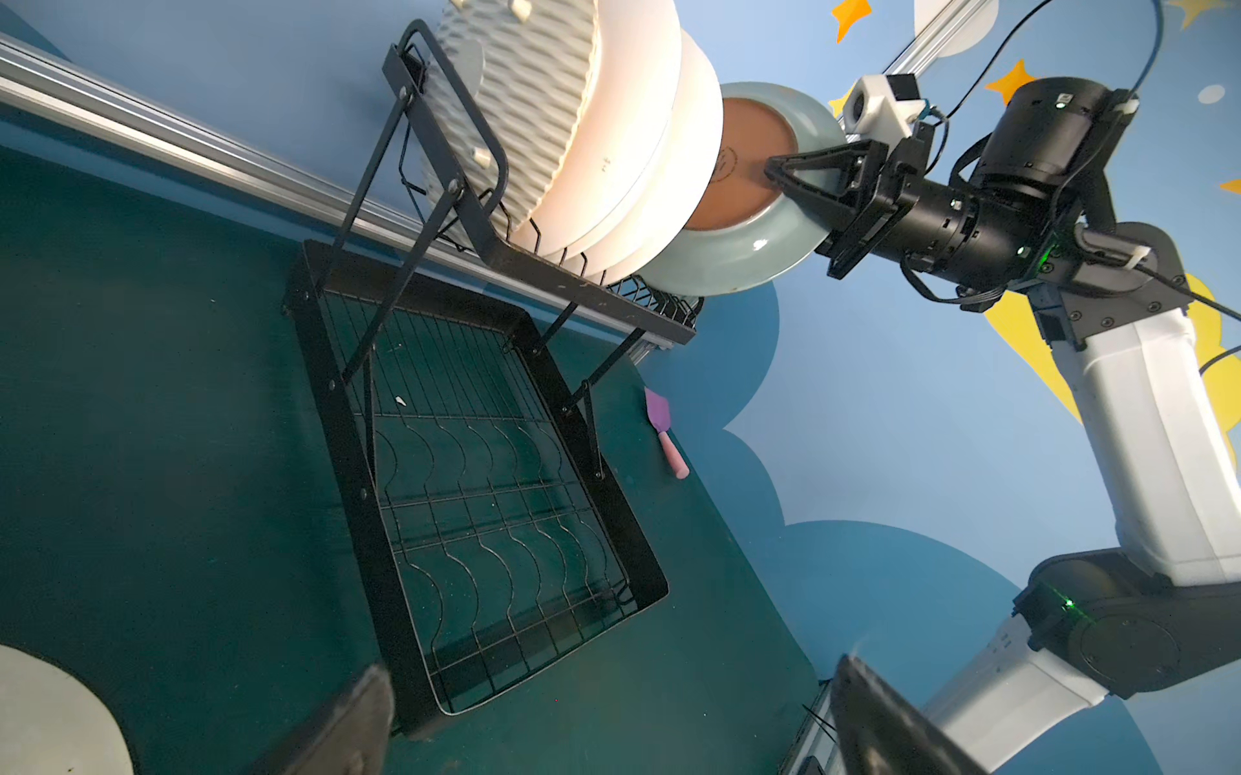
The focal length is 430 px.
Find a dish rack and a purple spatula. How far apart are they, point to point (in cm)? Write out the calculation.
Dish rack: pixel (501, 550), depth: about 43.3 cm
Purple spatula: pixel (657, 405), depth: about 83.9 cm
Offset in the image plane: about 25.0 cm
Depth offset = 83.9 - 43.3 = 40.6 cm
Distance = sqrt(offset in the image plane^2 + depth offset^2) = sqrt(25.0^2 + 40.6^2) = 47.7 cm
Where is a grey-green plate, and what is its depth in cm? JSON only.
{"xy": [730, 259], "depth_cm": 35.2}
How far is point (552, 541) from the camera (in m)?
0.483
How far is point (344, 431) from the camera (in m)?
0.328
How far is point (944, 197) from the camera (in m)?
0.307
